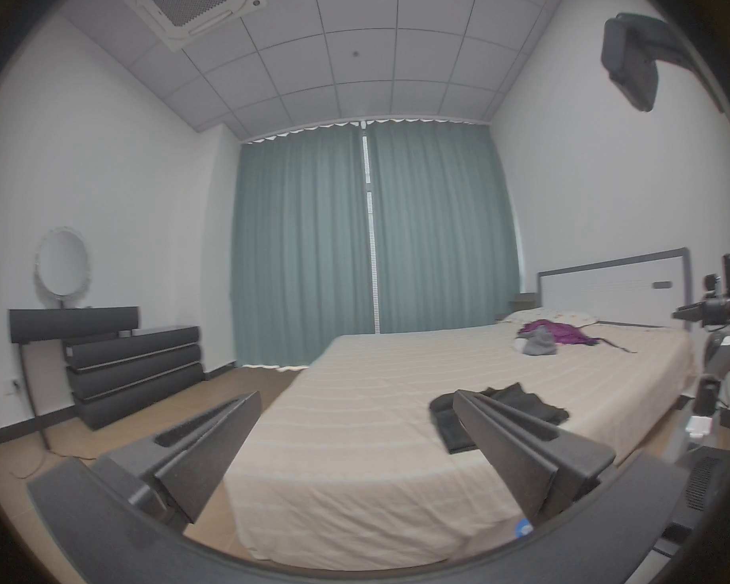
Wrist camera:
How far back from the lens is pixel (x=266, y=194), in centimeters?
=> The depth is 212.7 cm.
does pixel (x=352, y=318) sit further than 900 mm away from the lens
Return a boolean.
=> True
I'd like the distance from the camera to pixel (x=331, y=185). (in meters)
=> Roughly 2.099 m from the viewpoint.
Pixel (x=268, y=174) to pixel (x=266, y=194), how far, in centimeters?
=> Just about 27.9 cm.
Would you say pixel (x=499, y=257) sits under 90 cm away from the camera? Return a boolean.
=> False
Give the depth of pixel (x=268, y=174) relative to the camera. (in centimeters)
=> The camera is 213.4 cm from pixel (x=268, y=174).
